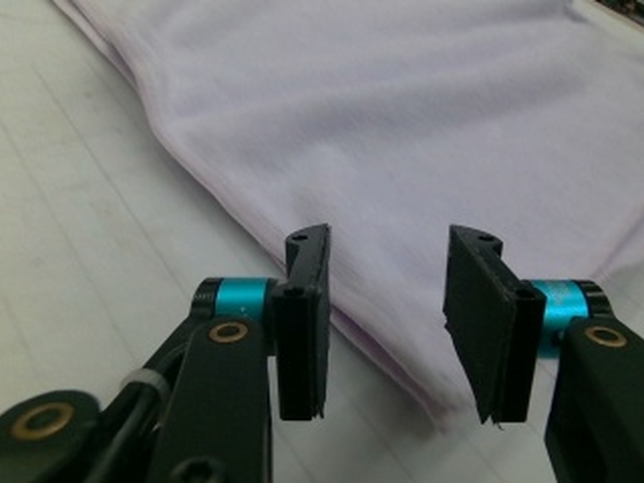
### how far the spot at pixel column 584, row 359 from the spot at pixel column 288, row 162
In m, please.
approx 0.131 metres

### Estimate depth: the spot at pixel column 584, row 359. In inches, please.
Depth: 2.5 inches.

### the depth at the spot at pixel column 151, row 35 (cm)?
I'd say 20.1 centimetres.

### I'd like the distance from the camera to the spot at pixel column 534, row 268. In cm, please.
Estimated at 16.6 centimetres.

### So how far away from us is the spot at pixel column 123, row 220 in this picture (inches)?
The depth is 5.6 inches.

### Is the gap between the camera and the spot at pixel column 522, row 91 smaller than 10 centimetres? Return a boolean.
False

